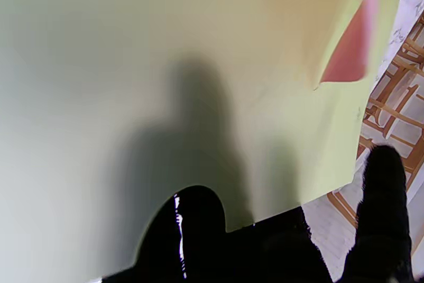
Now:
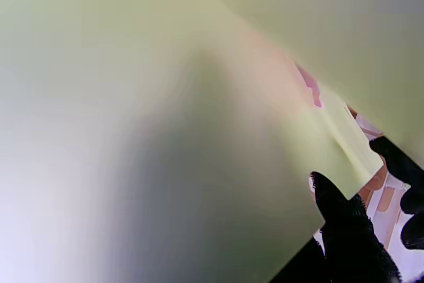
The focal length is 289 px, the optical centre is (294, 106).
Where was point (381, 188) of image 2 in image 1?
out of view
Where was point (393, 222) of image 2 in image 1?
out of view
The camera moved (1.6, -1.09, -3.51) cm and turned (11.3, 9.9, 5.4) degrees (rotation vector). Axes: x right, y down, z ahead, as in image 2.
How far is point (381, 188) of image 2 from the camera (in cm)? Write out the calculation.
Match in image 1: out of view, so can't triangulate
Depth ≈ 66.3 cm
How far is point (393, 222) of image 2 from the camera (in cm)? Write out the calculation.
Match in image 1: out of view, so can't triangulate
Depth ≈ 60.2 cm
